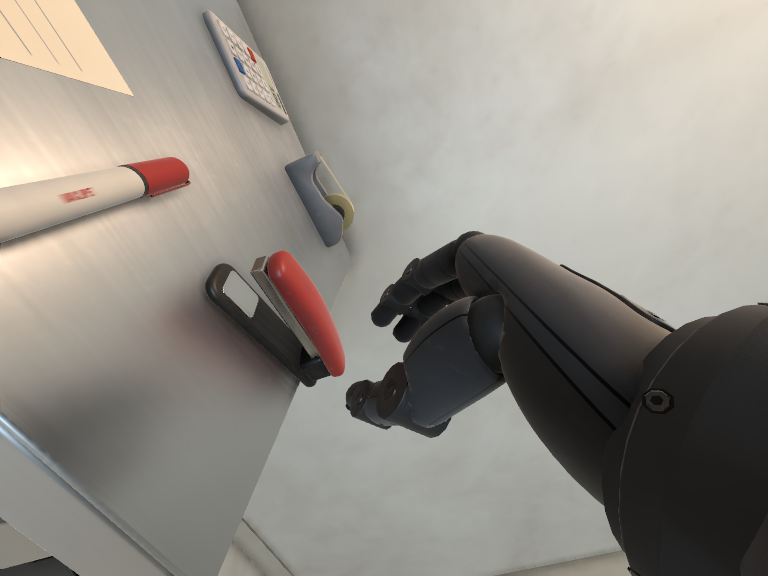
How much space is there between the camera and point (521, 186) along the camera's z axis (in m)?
0.639

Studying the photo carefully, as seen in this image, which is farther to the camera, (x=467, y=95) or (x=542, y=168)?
(x=542, y=168)

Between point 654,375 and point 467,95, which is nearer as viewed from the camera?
point 654,375

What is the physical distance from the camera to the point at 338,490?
1014mm

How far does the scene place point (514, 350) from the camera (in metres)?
0.069

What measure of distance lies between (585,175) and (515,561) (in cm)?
148.7

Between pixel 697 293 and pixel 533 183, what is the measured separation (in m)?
0.545

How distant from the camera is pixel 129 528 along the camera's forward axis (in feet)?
0.375

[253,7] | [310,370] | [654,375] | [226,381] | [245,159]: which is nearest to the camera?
[654,375]

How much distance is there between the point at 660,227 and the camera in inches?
26.36

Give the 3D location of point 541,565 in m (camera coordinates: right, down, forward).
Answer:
(0.657, 1.158, 1.172)

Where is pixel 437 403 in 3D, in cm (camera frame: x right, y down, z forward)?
(1.8, 3.8, 9.3)

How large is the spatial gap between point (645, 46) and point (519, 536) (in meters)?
1.548

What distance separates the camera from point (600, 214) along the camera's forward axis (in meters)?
0.660

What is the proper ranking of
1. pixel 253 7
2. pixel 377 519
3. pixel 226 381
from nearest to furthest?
pixel 226 381 < pixel 253 7 < pixel 377 519

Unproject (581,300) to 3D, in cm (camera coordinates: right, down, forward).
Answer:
(4.6, 0.3, 6.6)

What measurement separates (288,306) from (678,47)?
2.853ft

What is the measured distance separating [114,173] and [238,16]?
1.820ft

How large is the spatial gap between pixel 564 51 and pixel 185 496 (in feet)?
2.728

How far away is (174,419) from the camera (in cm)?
14.6

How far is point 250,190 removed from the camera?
31.2 centimetres

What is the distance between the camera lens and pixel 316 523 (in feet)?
3.555

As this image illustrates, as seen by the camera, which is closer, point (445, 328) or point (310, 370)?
point (445, 328)
